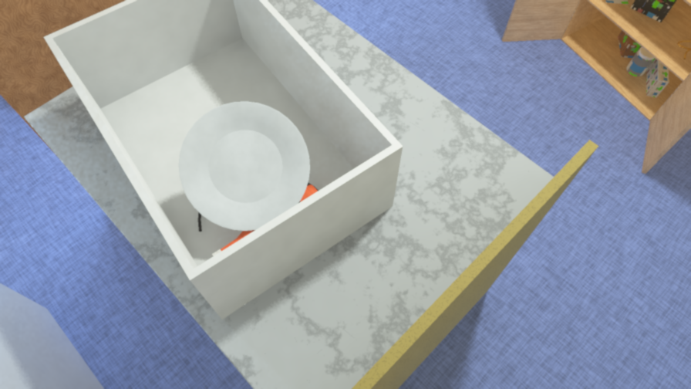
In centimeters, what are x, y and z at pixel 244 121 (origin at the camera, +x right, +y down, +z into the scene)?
(-18.9, -13.7, 96.4)

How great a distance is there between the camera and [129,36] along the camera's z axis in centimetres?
108.3

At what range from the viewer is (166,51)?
117.0 cm

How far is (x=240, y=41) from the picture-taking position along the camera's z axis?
1.273 metres

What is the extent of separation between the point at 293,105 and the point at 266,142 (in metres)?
0.229

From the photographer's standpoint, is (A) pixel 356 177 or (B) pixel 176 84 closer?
(A) pixel 356 177

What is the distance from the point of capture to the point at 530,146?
1.996 meters

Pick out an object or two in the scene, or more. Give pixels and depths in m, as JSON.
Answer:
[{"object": "plate", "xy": [244, 165], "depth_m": 0.973}]

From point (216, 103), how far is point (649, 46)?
1.646m

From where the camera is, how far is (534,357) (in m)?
1.617

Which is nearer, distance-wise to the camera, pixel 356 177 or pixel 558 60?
pixel 356 177

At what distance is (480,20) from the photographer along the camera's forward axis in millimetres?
2320

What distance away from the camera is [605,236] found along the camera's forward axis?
181.4cm

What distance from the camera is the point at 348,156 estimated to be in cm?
108.5

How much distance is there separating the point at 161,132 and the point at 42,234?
3.261 ft

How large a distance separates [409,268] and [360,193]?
0.644ft

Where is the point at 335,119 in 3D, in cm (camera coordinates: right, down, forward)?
(-1.9, -15.0, 102.8)

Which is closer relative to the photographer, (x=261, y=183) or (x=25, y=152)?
(x=261, y=183)
